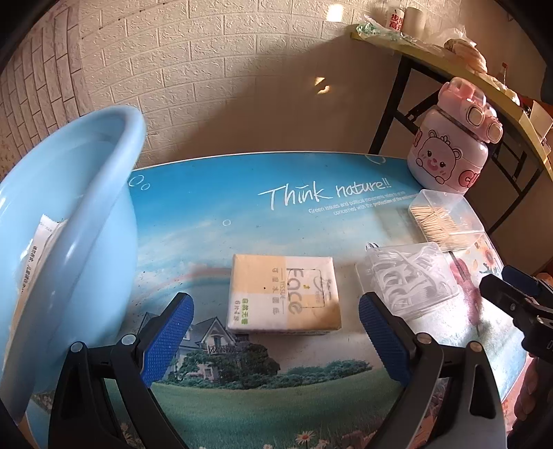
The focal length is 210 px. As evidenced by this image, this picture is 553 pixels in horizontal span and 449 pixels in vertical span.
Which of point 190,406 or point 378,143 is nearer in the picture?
point 190,406

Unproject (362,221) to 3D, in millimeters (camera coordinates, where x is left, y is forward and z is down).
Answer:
(-79, 182, -12)

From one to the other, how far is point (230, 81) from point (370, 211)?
24.37 inches

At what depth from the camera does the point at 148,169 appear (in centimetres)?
21.0

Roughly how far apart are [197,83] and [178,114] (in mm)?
130

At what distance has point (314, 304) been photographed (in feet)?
0.362

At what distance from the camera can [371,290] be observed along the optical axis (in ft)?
0.407

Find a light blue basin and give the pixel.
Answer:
[68, 221]

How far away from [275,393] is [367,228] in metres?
0.149

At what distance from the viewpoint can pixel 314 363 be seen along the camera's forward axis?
0.356ft

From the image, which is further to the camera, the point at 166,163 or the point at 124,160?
the point at 166,163

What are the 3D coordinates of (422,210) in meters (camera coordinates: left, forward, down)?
(-0.154, 0.185, -0.025)

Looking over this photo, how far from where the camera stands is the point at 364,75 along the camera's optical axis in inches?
21.57

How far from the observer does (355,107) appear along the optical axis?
2.164ft

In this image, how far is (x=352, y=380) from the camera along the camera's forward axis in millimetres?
102

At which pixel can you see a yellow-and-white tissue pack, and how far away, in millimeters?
(283, 297), 111 millimeters

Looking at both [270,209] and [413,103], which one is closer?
[270,209]

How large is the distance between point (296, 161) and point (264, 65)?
52.4cm

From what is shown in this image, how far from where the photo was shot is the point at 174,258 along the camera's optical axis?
0.145 meters
